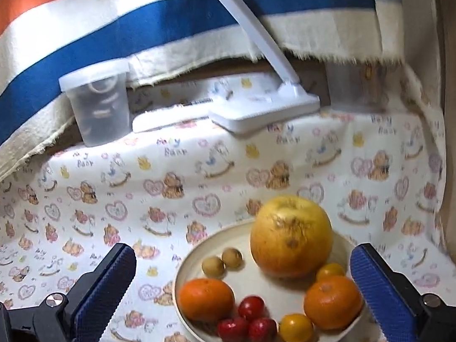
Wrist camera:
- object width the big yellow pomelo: 0.08 m
